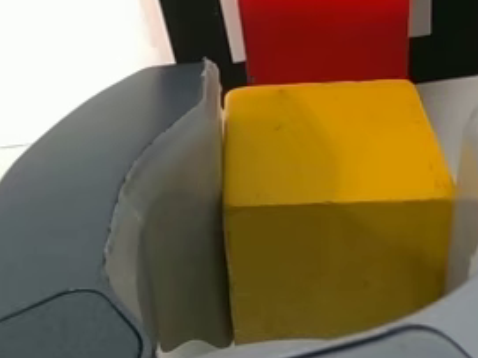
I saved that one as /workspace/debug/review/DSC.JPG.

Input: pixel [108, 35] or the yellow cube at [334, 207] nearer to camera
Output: the yellow cube at [334, 207]
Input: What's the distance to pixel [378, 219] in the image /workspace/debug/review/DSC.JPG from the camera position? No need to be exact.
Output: ~11 centimeters
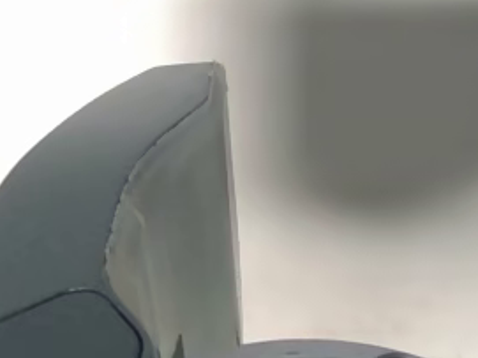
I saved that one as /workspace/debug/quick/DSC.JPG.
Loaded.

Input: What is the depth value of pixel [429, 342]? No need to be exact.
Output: ~30 centimeters
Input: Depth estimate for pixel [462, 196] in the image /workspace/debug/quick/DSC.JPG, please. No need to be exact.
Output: ~25 centimeters
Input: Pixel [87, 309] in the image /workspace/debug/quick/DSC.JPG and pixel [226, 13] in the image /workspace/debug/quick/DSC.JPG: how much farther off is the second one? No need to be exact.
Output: ~14 centimeters
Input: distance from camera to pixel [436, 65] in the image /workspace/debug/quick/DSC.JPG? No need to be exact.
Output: ~22 centimeters
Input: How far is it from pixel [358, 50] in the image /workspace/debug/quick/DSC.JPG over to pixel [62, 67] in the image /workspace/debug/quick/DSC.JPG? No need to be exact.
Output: ~10 centimeters
